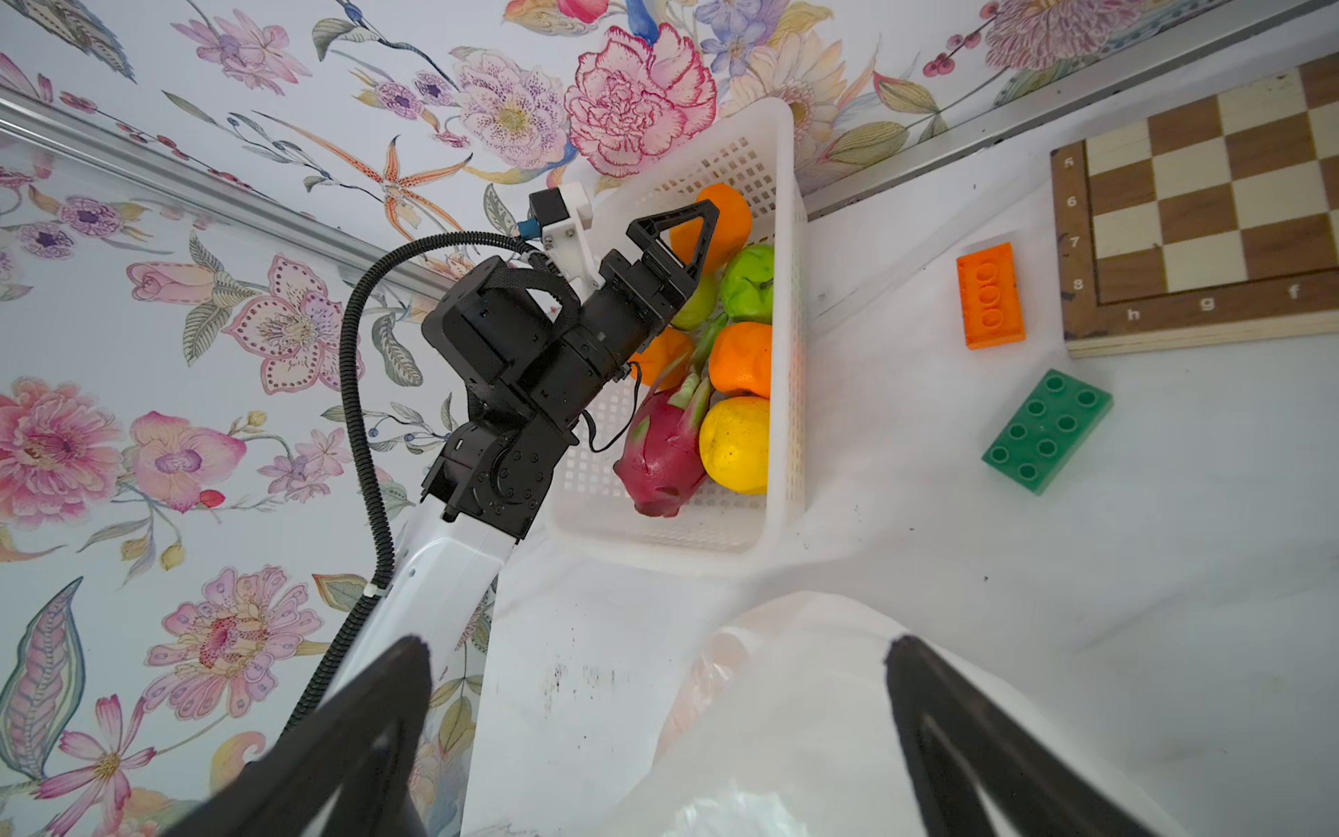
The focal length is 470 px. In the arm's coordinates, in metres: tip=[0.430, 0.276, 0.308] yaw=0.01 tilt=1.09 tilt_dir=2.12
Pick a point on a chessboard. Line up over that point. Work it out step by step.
Chessboard: at (1194, 203)
Spot straight below the gripper: (983, 623)
Offset right in the image ≈ 0.146 m
Offset up in the image ≈ 0.188 m
Image right, in the arm's axes = (cos(yaw), sin(yaw)) = (cos(0.01), sin(0.01)) = (1.000, 0.010)
Image up, in the arm's axes = (-sin(yaw), cos(yaw)) = (-0.010, 1.000)
Move = offset right × image right + offset up × image up = 0.146 × (1.000, 0.010) + 0.188 × (-0.010, 1.000) = (0.144, 0.189) m
Goal = tip + move = (0.430, 0.276) + (0.144, 0.189) = (0.574, 0.465) m
Distance to move = √(0.144² + 0.189²) = 0.238 m
Lined up before moving (within 0.02 m)? 0.238 ≥ 0.02, so no
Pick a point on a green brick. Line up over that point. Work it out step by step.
Green brick: at (1047, 427)
Spot straight below the gripper: (983, 623)
Offset right in the image ≈ 0.060 m
Offset up in the image ≈ 0.098 m
Image right, in the arm's axes = (cos(yaw), sin(yaw)) = (cos(0.01), sin(0.01)) = (1.000, 0.010)
Image up, in the arm's axes = (-sin(yaw), cos(yaw)) = (-0.010, 1.000)
Move = offset right × image right + offset up × image up = 0.060 × (1.000, 0.010) + 0.098 × (-0.010, 1.000) = (0.059, 0.099) m
Goal = tip + move = (0.430, 0.276) + (0.059, 0.099) = (0.489, 0.375) m
Distance to move = √(0.059² + 0.099²) = 0.115 m
Lined up before moving (within 0.02 m)? 0.115 ≥ 0.02, so no
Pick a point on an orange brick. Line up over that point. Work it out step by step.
Orange brick: at (989, 293)
Spot straight below the gripper: (983, 623)
Offset right in the image ≈ 0.053 m
Offset up in the image ≈ 0.191 m
Image right, in the arm's axes = (cos(yaw), sin(yaw)) = (cos(0.01), sin(0.01)) = (1.000, 0.010)
Image up, in the arm's axes = (-sin(yaw), cos(yaw)) = (-0.010, 1.000)
Move = offset right × image right + offset up × image up = 0.053 × (1.000, 0.010) + 0.191 × (-0.010, 1.000) = (0.051, 0.192) m
Goal = tip + move = (0.430, 0.276) + (0.051, 0.192) = (0.481, 0.468) m
Distance to move = √(0.051² + 0.192²) = 0.199 m
Lined up before moving (within 0.02 m)? 0.199 ≥ 0.02, so no
